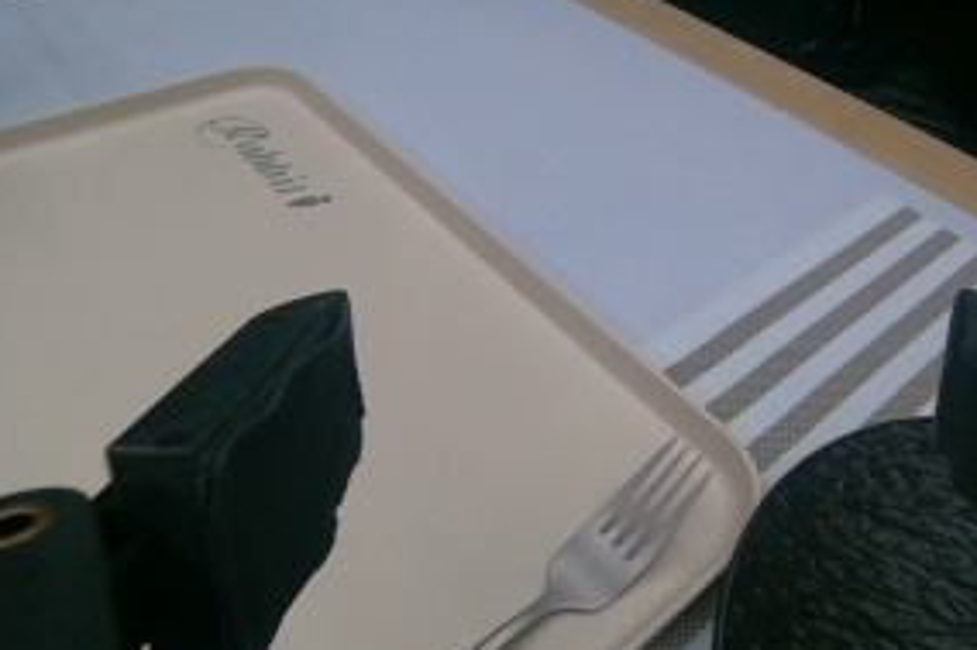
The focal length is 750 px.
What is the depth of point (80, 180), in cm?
35.8
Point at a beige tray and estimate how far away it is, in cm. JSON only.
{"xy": [77, 242], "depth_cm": 32.6}
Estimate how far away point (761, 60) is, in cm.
54.0
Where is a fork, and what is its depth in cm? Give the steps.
Pixel: (603, 555)
Edge pixels: (547, 564), (593, 610)
Span in pixels = √((593 - 547)² + (610 - 564)²) = 65 px
True span ≈ 2.0 cm
Depth = focal length × true span / span in pixels = 750 × 2.0 / 65 = 23.1 cm
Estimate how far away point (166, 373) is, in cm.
27.9
